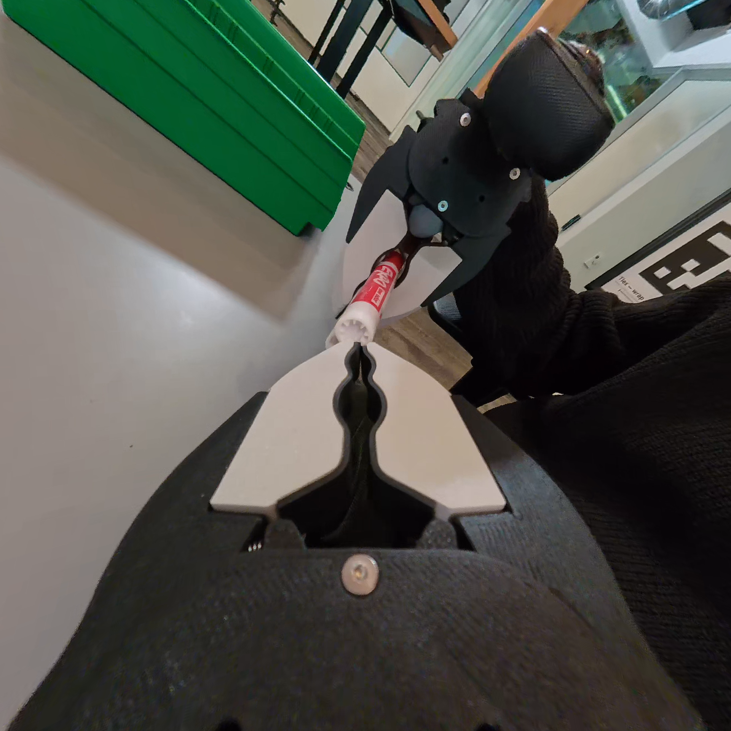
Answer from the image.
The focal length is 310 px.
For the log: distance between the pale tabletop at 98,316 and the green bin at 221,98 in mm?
222
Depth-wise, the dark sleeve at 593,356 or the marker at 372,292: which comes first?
marker
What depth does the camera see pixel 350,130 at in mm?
435
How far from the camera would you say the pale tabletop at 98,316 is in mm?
168
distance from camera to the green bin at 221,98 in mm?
261
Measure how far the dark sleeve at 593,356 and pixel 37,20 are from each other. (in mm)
585
